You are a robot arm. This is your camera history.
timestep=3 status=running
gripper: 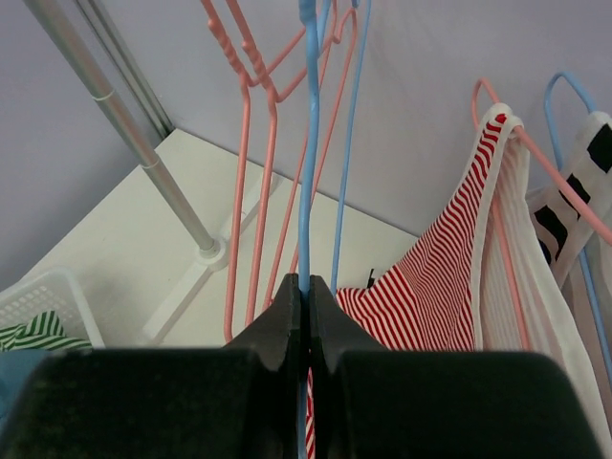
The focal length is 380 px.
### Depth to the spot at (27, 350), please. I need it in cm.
about 47.4 centimeters

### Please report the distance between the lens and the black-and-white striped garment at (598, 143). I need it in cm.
about 21.7 centimeters

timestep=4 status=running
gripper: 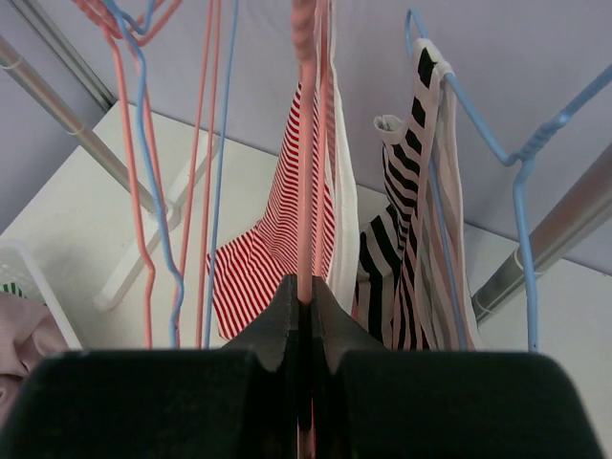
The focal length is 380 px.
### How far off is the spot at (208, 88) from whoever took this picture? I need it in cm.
about 60.8 centimeters

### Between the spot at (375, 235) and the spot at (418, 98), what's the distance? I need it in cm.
about 34.7 centimeters

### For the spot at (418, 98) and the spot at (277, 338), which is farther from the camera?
the spot at (418, 98)

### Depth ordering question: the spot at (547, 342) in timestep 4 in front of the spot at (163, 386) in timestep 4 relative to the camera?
no

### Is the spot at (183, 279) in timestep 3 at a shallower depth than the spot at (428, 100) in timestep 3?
no

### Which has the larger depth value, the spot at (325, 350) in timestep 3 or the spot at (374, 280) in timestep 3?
the spot at (374, 280) in timestep 3

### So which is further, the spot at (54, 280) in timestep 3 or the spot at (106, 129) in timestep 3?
the spot at (106, 129) in timestep 3

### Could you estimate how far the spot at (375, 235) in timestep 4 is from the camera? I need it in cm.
about 61.0 centimeters

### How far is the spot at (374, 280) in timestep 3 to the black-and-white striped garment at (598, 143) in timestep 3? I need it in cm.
about 39.4 centimeters

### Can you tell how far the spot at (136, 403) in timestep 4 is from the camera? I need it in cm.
about 3.1 centimeters

